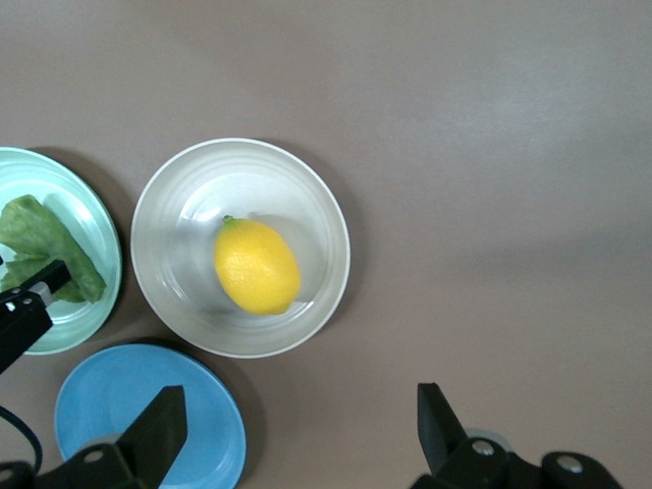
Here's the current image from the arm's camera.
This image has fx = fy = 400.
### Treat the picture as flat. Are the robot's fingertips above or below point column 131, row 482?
above

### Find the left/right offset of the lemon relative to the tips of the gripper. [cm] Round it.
left by 4

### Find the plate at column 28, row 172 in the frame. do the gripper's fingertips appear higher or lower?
lower

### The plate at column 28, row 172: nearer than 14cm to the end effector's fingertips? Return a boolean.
false

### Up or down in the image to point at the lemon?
up

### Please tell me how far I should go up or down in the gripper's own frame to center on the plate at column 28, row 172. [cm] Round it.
up by 10

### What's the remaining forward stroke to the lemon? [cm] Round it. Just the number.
15

